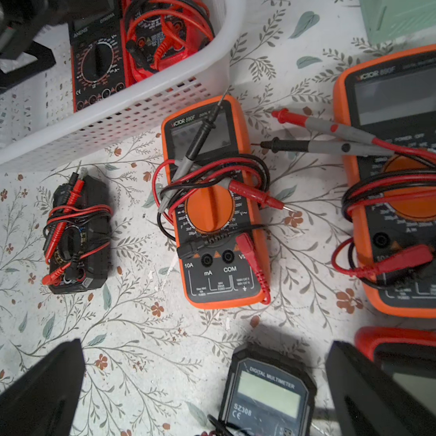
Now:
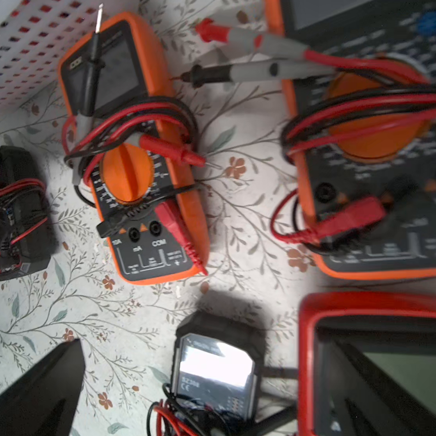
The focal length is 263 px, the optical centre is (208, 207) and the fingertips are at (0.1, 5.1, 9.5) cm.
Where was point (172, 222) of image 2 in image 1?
[250, 251]
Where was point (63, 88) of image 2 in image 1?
[163, 139]
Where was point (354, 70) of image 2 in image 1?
[407, 155]
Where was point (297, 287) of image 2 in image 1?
[344, 327]
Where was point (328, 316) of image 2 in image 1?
[387, 344]
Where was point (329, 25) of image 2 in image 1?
[385, 125]
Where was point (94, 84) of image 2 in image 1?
[204, 138]
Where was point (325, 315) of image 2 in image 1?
[384, 343]
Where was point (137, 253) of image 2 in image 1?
[208, 276]
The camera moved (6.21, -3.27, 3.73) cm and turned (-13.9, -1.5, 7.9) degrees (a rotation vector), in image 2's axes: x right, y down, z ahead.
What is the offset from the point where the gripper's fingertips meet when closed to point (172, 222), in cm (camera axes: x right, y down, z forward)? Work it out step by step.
Match in image 1: (250, 251)
Lens distortion: small
With the camera's turn undone = (250, 251) rotated by (13.9, 1.5, -7.9) degrees = (258, 180)
Parallax in x = 258 − 172 = 86 px
Pixels from centre = 258 − 208 = 50 px
Depth = (focal length × move right − pixels from centre × move ahead) ÷ parallax = (263 × 6.21 − 50 × 3.73) ÷ 86 = (1633.23 − 186.5) ÷ 86 = 1446.73 ÷ 86 = 16.8 cm
Right of the camera = (x − centre x) × depth ÷ focal length = (172 − 208) × 16.8 ÷ 263 = -2.3 cm
Down from the camera = (y − centre y) × depth ÷ focal length = (222 − 207) × 16.8 ÷ 263 = 1.0 cm
From the fingertips = (right, down, depth) − fingertips = (-2.3, 1.0, 16.8) − (0.1, 5.1, 9.5) = (-2.4, -4.1, 7.3) cm
Between the fingers? no
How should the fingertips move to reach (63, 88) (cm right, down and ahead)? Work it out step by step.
Match in image 1: (163, 139)
Lens distortion: small
With the camera's turn undone = (163, 139) rotated by (13.9, 1.5, -7.9) degrees = (152, 73)
Parallax in x = 152 − 63 = 89 px
Pixels from centre = 152 − 208 = -56 px
Depth = (focal length × move right − pixels from centre × move ahead) ÷ parallax = (263 × 6.21 − (-56) × 3.73) ÷ 89 = (1633.23 − (-208.88)) ÷ 89 = 1842.11 ÷ 89 = 20.7 cm
Right of the camera ≈ -11.4 cm
Down from the camera ≈ -8.7 cm
From the fingertips = (right, down, depth) − fingertips = (-11.4, -8.7, 20.7) − (0.1, 5.1, 9.5) = (-11.5, -13.8, 11.2) cm
Between the fingers? no
